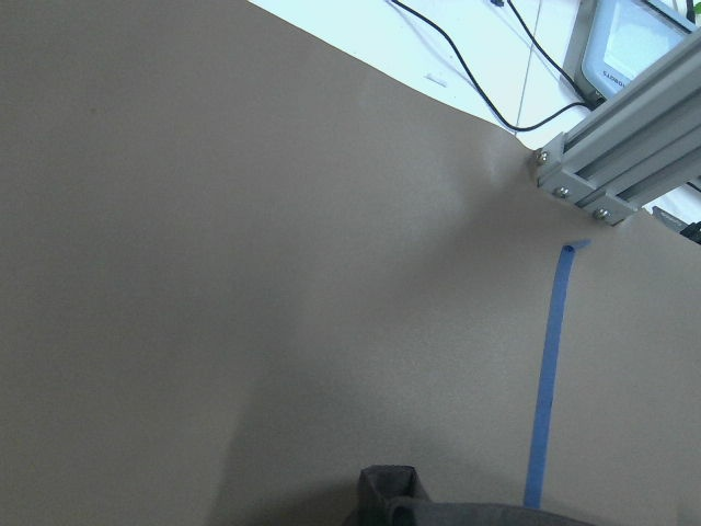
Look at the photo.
Question: Pick the nearer of point (85, 287) and point (278, 265).
Answer: Point (85, 287).

Question: Guess how far point (165, 343) is from the lens. Use inches.
Answer: About 9.5 inches.

Question: How far apart, point to point, are point (37, 151) and point (129, 429), in inches?
Answer: About 5.5 inches.

Question: how far is it point (165, 343) to point (27, 181)
Use inches.
Answer: About 4.0 inches.

Question: How far is point (55, 382) from where the picture was taken, in inches?
Answer: About 8.7 inches.

Question: What's the camera depth reading for point (27, 181), in inches?
Answer: About 9.5 inches.

